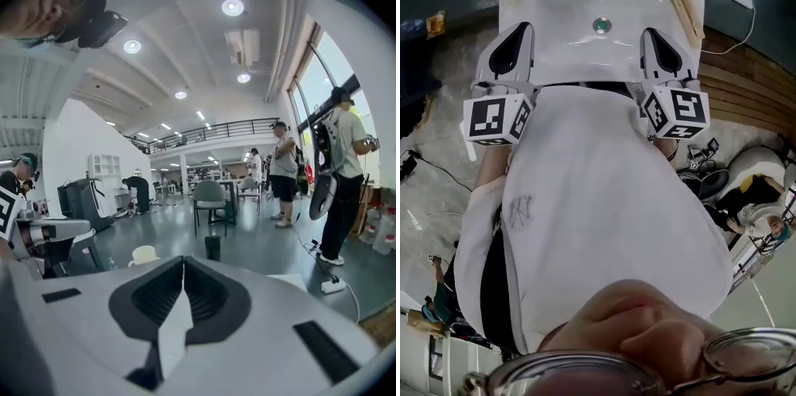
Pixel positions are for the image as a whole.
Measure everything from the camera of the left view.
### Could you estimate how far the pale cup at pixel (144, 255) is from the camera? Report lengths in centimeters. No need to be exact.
approximately 37 centimeters

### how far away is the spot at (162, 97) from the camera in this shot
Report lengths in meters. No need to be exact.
approximately 5.68 meters

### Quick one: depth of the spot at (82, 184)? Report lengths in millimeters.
approximately 1515 millimeters

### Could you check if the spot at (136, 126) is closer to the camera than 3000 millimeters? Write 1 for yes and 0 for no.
0

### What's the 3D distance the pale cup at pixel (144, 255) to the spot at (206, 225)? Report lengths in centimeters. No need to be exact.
approximately 173 centimeters

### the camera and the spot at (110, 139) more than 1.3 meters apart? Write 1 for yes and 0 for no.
1

